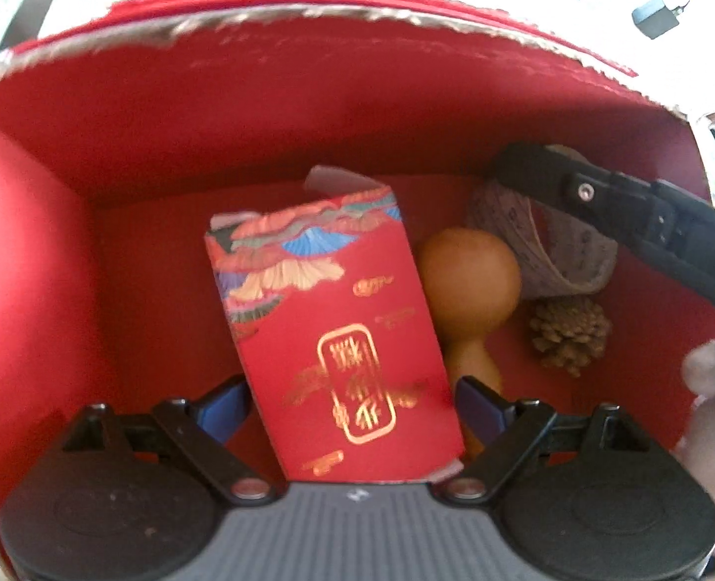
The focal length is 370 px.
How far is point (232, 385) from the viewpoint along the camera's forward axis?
4.76 inches

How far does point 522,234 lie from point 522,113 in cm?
5.7

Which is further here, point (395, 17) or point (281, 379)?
point (281, 379)

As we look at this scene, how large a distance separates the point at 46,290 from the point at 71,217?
4.0cm

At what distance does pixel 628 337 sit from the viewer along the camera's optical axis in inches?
7.03

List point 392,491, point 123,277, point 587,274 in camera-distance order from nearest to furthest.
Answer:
1. point 392,491
2. point 123,277
3. point 587,274

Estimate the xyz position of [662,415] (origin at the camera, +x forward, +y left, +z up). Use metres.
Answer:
(0.152, -0.180, -0.074)

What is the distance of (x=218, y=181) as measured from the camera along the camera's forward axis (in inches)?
6.27

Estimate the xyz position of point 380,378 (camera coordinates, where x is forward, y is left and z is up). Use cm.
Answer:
(12.9, -0.8, -3.1)

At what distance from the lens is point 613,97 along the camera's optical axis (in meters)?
0.113

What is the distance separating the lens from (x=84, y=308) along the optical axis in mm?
130

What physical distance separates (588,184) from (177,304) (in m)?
0.190

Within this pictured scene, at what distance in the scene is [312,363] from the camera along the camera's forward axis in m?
0.121

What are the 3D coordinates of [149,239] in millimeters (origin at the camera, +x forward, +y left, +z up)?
(156, 100, 25)

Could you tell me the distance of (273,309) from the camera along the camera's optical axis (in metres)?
0.119

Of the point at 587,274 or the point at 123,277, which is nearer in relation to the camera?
the point at 123,277

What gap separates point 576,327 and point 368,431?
0.133 m

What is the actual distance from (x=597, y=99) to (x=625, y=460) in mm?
140

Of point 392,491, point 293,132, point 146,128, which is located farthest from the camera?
point 293,132

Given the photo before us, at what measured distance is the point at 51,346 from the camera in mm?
100

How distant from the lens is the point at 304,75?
95mm

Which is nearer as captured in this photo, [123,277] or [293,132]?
[293,132]

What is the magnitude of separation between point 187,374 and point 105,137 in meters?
0.111
